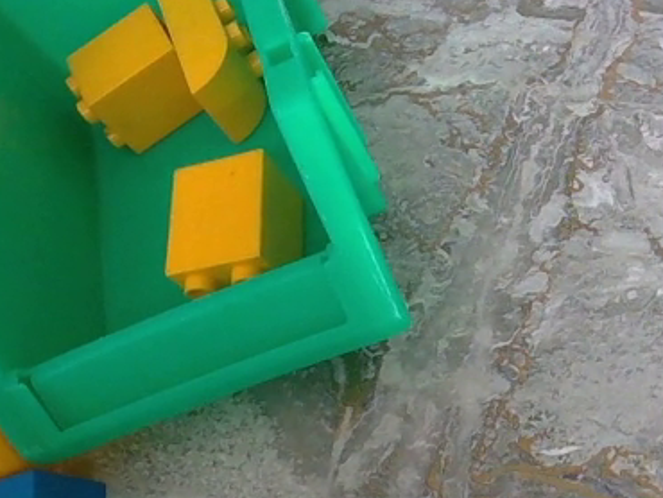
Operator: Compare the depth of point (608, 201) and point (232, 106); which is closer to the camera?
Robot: point (608, 201)
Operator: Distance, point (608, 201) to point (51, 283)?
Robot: 179 mm
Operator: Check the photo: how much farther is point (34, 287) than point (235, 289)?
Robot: 36 mm
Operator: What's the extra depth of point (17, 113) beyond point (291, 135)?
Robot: 91 mm
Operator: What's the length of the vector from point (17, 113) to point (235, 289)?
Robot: 124 mm
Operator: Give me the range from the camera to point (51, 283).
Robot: 235 mm
